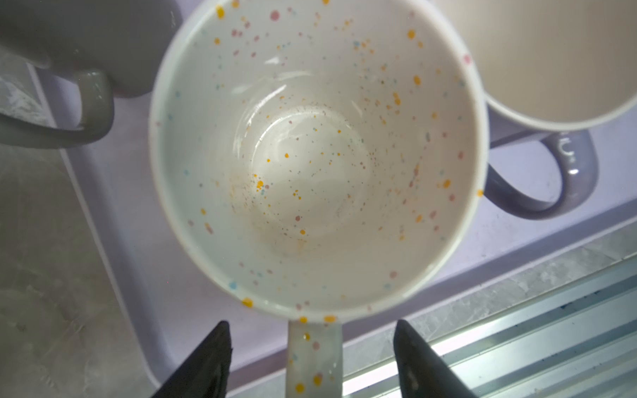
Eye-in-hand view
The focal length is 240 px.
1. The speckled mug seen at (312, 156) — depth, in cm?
about 13.7 cm
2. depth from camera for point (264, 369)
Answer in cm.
about 14.9 cm
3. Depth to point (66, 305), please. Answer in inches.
about 5.8 in
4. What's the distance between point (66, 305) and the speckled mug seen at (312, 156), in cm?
about 18.0 cm
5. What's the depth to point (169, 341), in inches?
about 5.9 in
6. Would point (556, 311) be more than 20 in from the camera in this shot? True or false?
false
